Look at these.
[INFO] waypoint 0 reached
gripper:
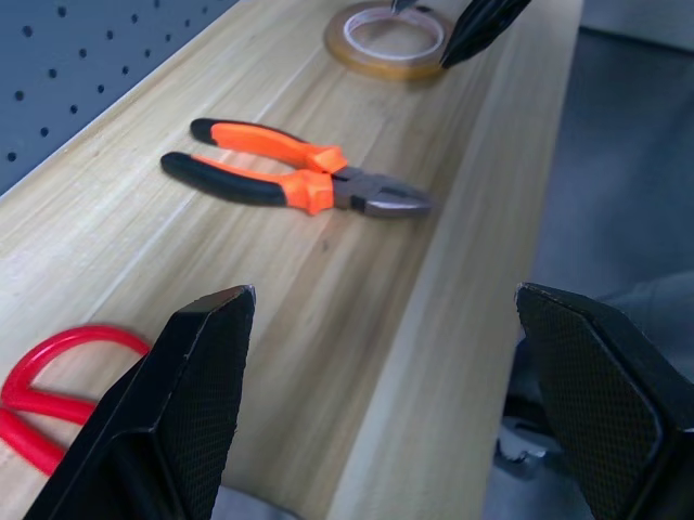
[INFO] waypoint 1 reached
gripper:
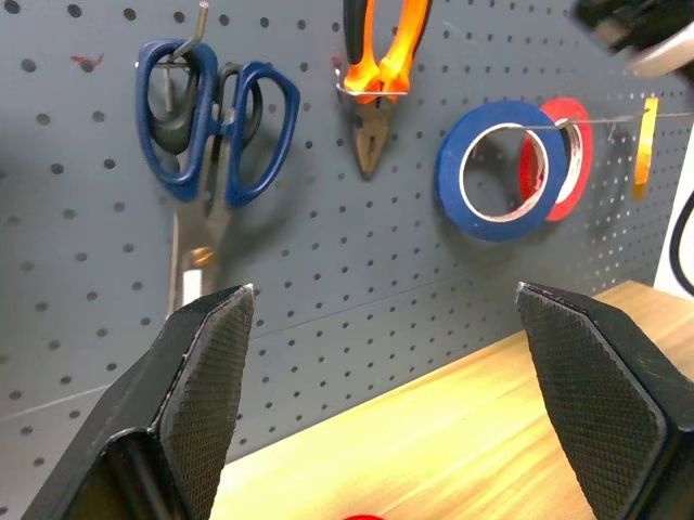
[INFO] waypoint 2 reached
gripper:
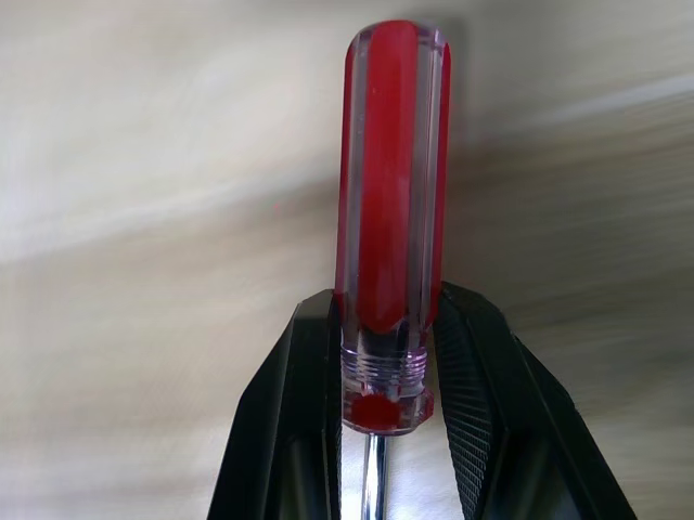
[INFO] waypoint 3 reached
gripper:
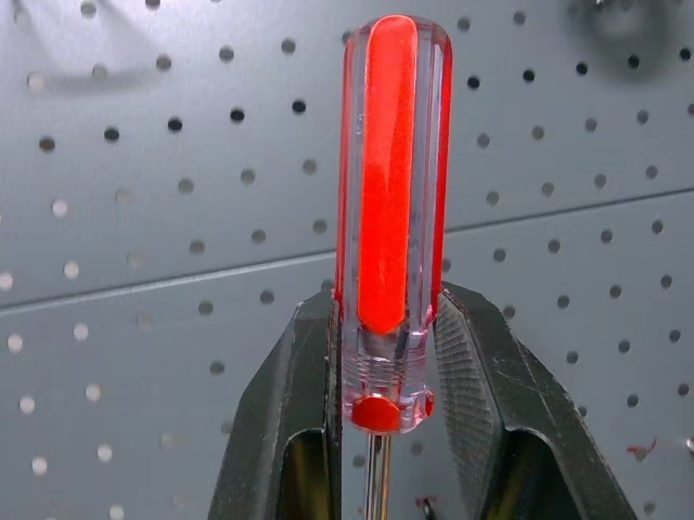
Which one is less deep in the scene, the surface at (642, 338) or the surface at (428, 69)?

the surface at (428, 69)

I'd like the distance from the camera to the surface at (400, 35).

approximately 8.3 cm

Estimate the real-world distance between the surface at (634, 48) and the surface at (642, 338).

approximately 14.1 cm

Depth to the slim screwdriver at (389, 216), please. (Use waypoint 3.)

approximately 8.7 cm

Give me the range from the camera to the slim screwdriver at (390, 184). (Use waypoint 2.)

approximately 8.5 cm

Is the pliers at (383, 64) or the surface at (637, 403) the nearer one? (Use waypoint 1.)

the surface at (637, 403)

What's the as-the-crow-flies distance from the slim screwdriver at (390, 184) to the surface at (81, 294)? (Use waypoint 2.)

approximately 10.5 cm

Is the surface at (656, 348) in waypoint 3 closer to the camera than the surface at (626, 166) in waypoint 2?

nope

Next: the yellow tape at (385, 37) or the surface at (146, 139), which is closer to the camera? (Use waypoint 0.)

the surface at (146, 139)

